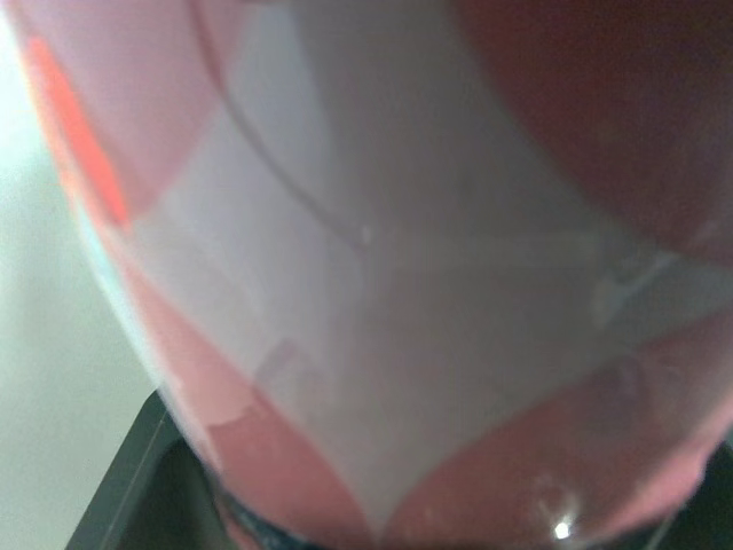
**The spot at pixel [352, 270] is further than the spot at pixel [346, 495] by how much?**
about 36 mm

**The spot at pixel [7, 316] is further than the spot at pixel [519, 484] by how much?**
about 46 mm

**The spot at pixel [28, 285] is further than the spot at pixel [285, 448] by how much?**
about 41 mm

